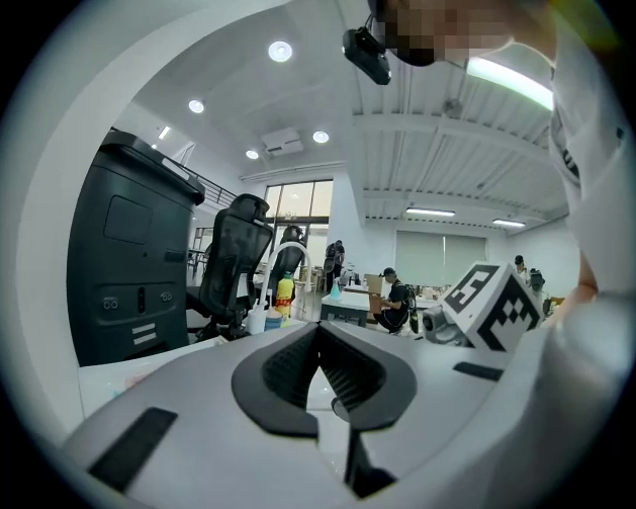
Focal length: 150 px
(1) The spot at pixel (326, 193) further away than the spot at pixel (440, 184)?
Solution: Yes.
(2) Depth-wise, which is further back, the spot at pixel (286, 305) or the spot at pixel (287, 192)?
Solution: The spot at pixel (287, 192).
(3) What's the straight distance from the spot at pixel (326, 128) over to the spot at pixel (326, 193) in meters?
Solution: 2.24 metres.
